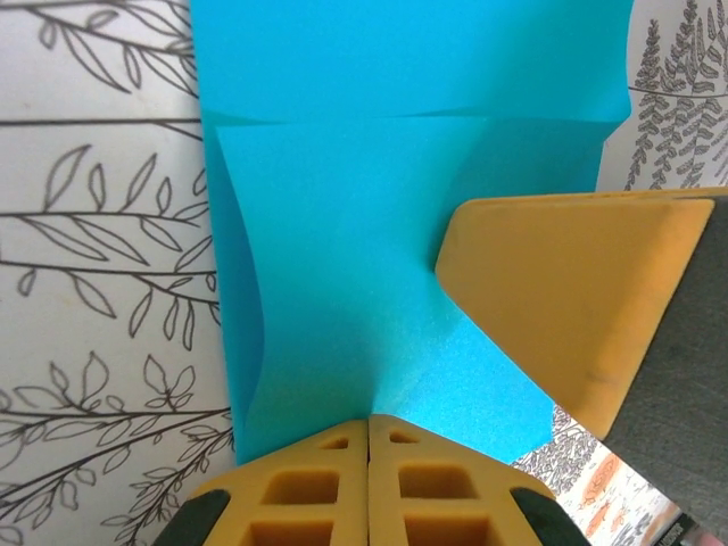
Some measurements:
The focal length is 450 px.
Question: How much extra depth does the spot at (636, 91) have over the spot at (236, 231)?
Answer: roughly 1.9 in

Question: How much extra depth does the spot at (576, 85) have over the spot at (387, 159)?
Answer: roughly 0.9 in

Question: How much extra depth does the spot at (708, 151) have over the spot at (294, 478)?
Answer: roughly 3.1 in

